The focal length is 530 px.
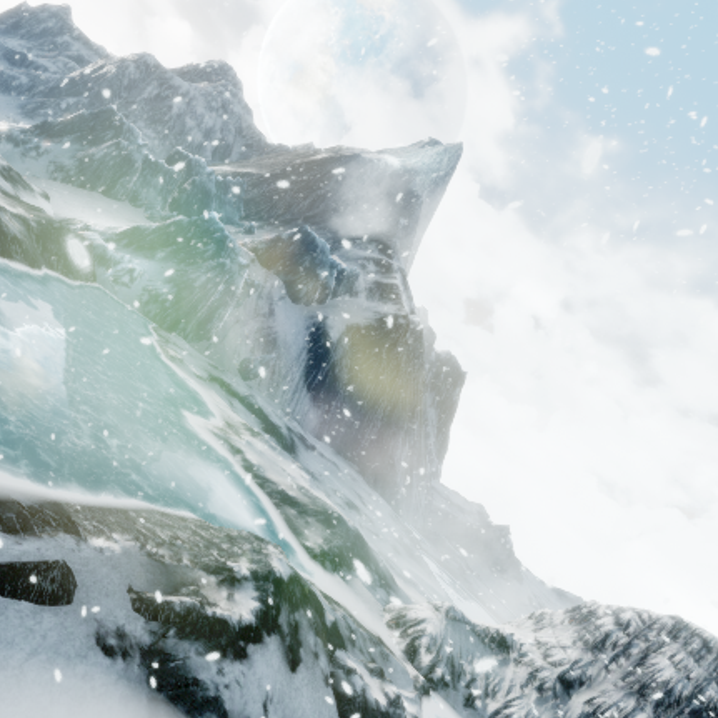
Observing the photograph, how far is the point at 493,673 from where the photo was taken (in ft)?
39.9

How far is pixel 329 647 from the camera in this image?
7.68 m

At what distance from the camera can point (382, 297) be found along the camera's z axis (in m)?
42.0

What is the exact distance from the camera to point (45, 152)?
30.9 metres

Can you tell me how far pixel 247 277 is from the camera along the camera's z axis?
31040mm

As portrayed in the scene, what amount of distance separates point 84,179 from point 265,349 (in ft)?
54.2

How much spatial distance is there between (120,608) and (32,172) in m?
32.3

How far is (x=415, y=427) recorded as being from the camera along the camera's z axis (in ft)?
122

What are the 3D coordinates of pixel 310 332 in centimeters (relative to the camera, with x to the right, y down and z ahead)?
(-314, -172, 3301)

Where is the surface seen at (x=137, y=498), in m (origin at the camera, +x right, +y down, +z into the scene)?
(-3.46, 2.16, 8.06)

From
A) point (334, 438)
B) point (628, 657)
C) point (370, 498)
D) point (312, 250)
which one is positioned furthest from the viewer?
point (312, 250)

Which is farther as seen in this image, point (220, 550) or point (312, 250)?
point (312, 250)

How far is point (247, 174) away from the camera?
49006 millimetres

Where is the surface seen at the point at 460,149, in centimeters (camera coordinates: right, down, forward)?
(1171, -2493, 6356)

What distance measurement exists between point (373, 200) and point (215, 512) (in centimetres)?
4765

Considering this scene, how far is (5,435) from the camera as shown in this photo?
6.96m

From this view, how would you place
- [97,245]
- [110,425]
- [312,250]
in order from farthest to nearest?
[312,250] > [97,245] > [110,425]

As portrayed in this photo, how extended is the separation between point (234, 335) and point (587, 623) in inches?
815

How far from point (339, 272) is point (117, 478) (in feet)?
102

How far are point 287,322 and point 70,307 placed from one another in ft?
55.4

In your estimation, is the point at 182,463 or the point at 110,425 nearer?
the point at 110,425

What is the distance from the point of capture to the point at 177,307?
24.7 meters
